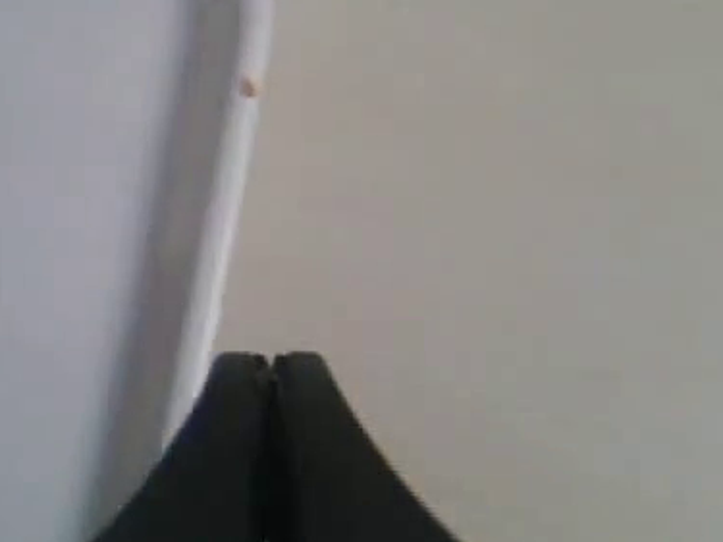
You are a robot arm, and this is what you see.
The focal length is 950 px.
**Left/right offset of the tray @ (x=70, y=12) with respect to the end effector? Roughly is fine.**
Looks like 0.04 m left.

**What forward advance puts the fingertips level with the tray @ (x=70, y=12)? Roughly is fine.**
Approximately 0.11 m.

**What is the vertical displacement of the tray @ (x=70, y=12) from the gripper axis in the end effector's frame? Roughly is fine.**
Around 0.03 m up, I think.

